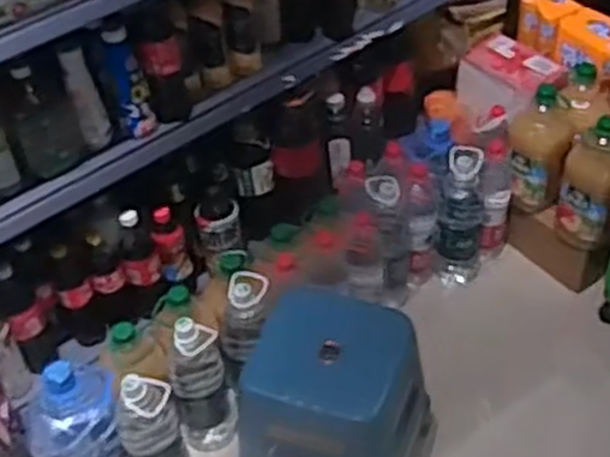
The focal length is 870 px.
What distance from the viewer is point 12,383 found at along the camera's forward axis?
1564mm

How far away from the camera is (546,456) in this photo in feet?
5.527

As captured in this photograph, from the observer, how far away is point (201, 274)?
173.0 centimetres

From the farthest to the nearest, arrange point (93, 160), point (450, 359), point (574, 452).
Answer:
point (450, 359) > point (574, 452) > point (93, 160)

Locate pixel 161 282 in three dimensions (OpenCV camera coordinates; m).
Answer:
(-0.272, 0.103, 1.654)

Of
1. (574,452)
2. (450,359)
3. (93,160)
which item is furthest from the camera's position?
(450,359)

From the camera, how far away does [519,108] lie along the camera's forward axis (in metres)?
1.867

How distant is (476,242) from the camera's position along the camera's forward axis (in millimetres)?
1864

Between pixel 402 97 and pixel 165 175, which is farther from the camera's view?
pixel 402 97

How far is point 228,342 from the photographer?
60.68 inches

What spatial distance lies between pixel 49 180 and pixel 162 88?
0.248 meters

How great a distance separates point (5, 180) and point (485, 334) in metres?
1.054

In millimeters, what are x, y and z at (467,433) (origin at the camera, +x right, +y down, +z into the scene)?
(333, 421, 1764)

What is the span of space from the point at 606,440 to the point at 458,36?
939mm

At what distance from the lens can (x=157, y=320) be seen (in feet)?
5.161

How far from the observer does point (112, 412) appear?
1498 millimetres

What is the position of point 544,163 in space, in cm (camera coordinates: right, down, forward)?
(49.3, -13.3, 177.1)

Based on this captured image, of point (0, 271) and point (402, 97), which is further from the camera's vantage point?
point (402, 97)

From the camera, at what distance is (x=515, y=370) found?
1834 millimetres

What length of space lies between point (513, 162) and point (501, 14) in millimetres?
353

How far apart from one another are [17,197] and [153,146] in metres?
0.255

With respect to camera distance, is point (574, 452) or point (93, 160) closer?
point (93, 160)

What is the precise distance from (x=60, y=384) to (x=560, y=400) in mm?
978
